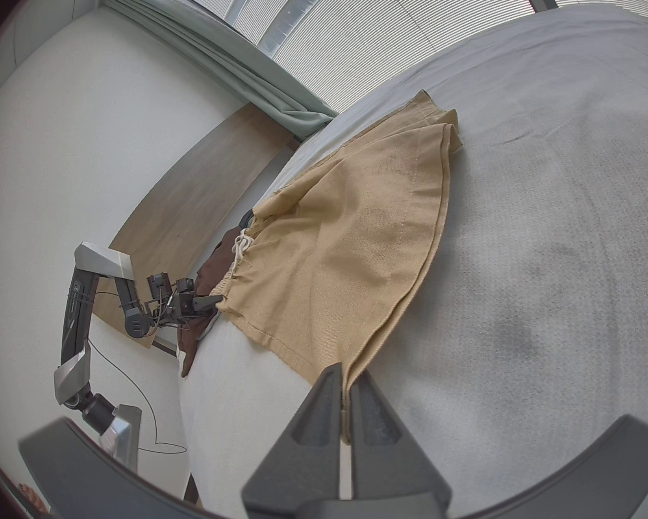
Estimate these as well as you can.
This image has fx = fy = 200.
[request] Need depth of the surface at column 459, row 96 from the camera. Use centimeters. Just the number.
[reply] 20.1
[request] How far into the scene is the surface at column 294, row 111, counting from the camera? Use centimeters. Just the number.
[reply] 106.0
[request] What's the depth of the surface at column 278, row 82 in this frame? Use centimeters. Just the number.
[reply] 95.9
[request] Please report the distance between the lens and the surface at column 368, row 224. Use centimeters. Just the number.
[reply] 12.6
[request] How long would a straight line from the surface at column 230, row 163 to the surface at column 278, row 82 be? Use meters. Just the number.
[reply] 0.558
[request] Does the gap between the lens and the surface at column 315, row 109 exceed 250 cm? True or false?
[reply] False.
